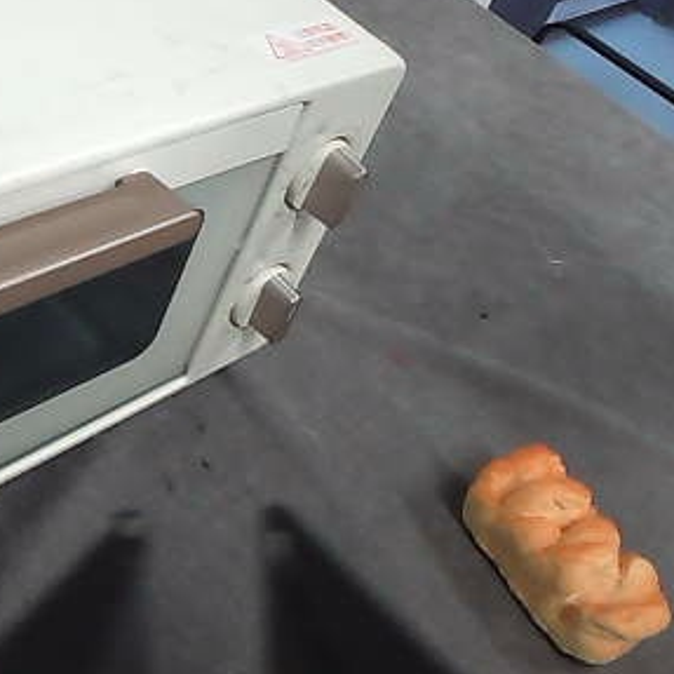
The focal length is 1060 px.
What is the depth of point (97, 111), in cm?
34.4
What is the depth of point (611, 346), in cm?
69.6
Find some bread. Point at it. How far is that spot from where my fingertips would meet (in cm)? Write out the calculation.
Where the fingertips would meet: at (216, 541), depth ≈ 12.3 cm
Bread: at (590, 590), depth ≈ 48.9 cm
Forward = object depth − fingertip depth = 48.9 − 12.3 = 36.6 cm
Right of the fingertips ≈ 17.4 cm
Down from the fingertips ≈ 11.0 cm
Total distance = √(forward² + right² + down²) = √(36.6² + 17.4² + 11.0²) = 42.0 cm
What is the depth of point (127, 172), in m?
0.347
